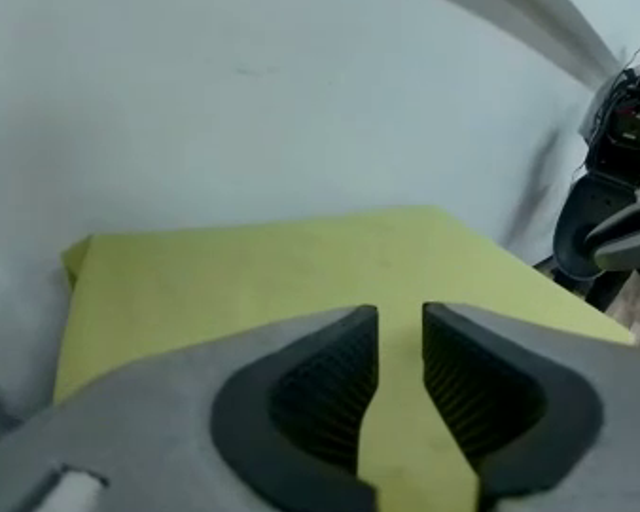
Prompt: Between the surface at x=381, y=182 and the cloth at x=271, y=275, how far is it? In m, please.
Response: approximately 0.415 m

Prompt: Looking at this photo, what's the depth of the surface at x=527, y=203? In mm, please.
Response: approximately 1154 mm

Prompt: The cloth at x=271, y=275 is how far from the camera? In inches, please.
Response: approximately 18.8 in

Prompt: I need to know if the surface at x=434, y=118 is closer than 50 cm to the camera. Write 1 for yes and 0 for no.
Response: 0

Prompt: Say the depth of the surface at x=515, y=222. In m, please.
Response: approximately 1.199 m

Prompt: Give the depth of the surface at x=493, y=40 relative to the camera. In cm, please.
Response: approximately 56.9 cm

